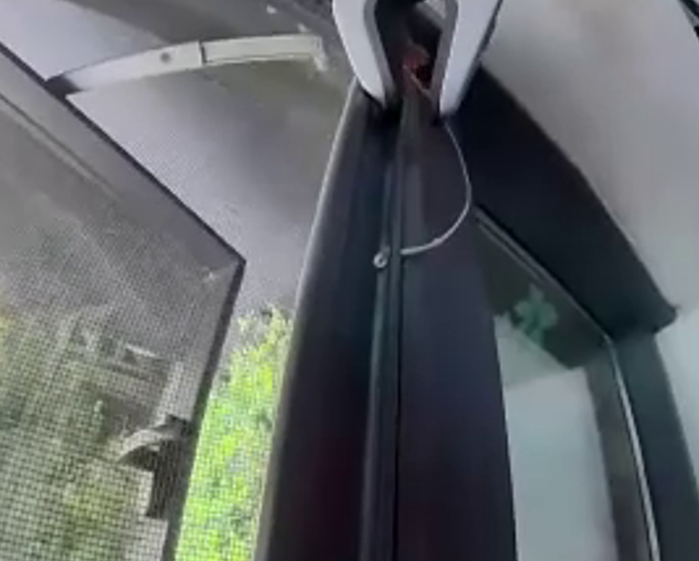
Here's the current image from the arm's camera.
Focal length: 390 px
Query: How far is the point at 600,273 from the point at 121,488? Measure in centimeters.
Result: About 77.0 cm.
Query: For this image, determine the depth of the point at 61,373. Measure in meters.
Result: About 0.378 m from the camera.
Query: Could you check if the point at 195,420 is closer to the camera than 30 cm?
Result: no
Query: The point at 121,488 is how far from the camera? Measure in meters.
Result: The depth is 0.360 m.
